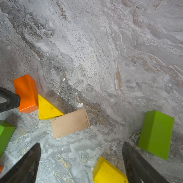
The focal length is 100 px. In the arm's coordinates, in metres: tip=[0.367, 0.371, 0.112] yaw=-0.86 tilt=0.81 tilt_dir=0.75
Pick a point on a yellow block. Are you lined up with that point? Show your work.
Yellow block: at (108, 172)
Going straight down, the gripper lands at: (85, 139)
Offset right in the image ≈ 0.033 m
Offset up in the image ≈ -0.037 m
Image right, in the arm's axes = (cos(yaw), sin(yaw)) = (cos(-0.86), sin(-0.86)) = (0.652, -0.758)
Image up, in the arm's axes = (-sin(yaw), cos(yaw)) = (0.758, 0.652)
Move = offset right × image right + offset up × image up = 0.033 × (0.652, -0.758) + (-0.037) × (0.758, 0.652) = (-0.007, -0.049) m
Goal = tip + move = (0.367, 0.371) + (-0.007, -0.049) = (0.360, 0.322) m
Distance to move = √((-0.007)² + (-0.049)²) = 0.049 m
Lined up (within 0.02 m)? 0.049 ≥ 0.02, so no
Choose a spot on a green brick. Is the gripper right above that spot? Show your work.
Green brick: at (155, 134)
Going straight down, the gripper lands at: (85, 139)
Offset right in the image ≈ 0.107 m
Offset up in the image ≈ 0.011 m
Image right, in the arm's axes = (cos(yaw), sin(yaw)) = (cos(-0.86), sin(-0.86)) = (0.652, -0.758)
Image up, in the arm's axes = (-sin(yaw), cos(yaw)) = (0.758, 0.652)
Move = offset right × image right + offset up × image up = 0.107 × (0.652, -0.758) + 0.011 × (0.758, 0.652) = (0.078, -0.074) m
Goal = tip + move = (0.367, 0.371) + (0.078, -0.074) = (0.445, 0.297) m
Distance to move = √(0.078² + (-0.074)²) = 0.108 m
Lined up (within 0.02 m)? 0.108 ≥ 0.02, so no
